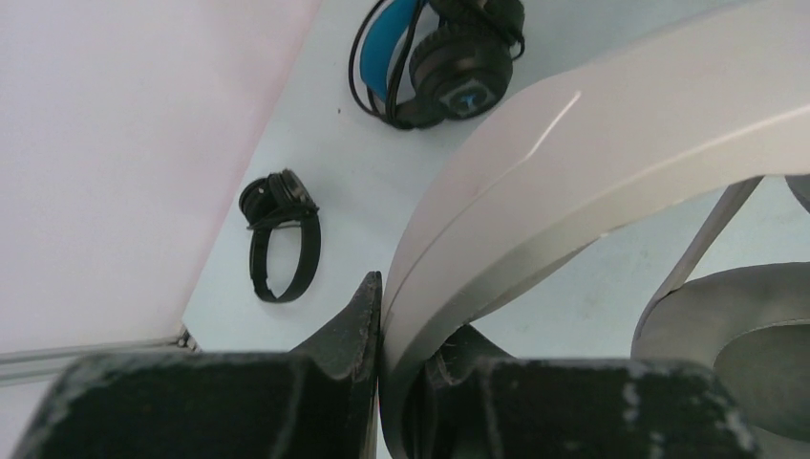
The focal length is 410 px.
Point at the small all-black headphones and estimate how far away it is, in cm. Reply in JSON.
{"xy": [277, 203], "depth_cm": 53.2}
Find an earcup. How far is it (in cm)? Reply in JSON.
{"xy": [459, 59], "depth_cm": 37.0}
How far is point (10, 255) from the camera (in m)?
0.494
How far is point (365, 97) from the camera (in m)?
0.546
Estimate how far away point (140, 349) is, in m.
0.686
